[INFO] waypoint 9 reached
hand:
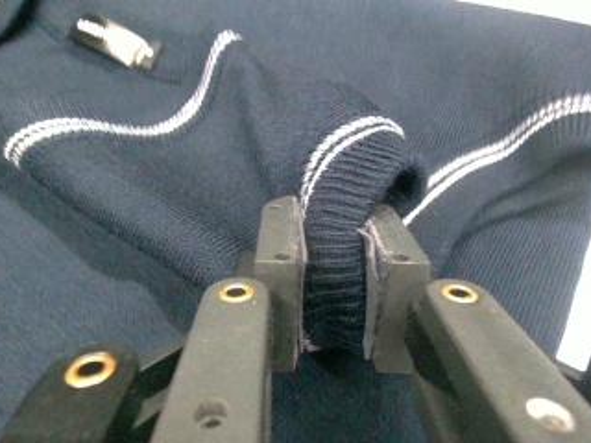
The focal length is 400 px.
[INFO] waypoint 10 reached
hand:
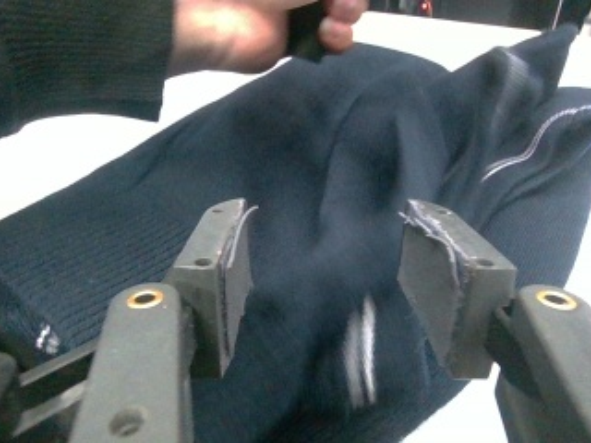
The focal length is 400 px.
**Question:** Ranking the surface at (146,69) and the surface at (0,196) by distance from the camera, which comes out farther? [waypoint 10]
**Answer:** the surface at (0,196)

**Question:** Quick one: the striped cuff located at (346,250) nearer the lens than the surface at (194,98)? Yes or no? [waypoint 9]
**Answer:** yes

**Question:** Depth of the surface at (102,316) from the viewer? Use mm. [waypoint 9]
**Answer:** 126 millimetres

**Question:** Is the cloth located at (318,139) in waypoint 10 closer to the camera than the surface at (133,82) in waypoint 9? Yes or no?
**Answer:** no

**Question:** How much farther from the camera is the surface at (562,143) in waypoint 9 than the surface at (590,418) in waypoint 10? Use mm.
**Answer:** 87 millimetres

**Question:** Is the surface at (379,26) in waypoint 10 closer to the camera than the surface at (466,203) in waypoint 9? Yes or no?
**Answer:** no

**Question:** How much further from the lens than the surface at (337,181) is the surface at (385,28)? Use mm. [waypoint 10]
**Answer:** 259 millimetres

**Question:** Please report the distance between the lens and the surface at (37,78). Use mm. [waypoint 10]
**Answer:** 122 millimetres

